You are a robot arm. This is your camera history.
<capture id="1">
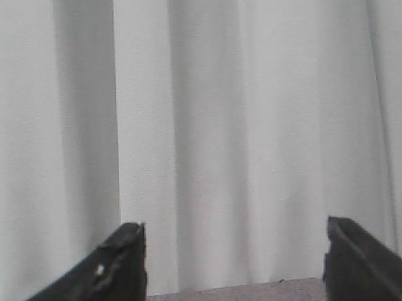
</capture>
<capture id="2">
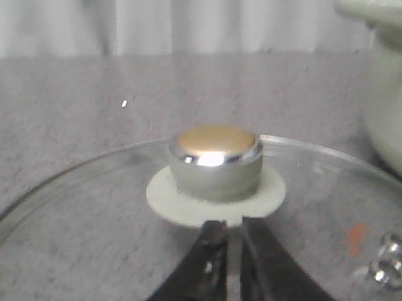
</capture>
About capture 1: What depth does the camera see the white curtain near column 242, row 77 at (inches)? Approx. 25.0 inches
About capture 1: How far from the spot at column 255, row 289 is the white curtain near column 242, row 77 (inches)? Approx. 11.5 inches
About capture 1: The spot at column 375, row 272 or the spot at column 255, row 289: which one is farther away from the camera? The spot at column 255, row 289
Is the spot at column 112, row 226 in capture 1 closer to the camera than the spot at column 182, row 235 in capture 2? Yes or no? No
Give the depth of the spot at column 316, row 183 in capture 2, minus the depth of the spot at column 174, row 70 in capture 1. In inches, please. -11.7 inches
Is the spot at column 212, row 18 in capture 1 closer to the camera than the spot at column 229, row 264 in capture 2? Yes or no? No
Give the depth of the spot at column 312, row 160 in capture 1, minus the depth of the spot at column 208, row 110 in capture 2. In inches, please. 6.7 inches
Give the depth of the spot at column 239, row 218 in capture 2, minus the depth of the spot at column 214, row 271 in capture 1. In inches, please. -16.9 inches
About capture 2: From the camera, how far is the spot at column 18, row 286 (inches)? Approx. 9.0 inches
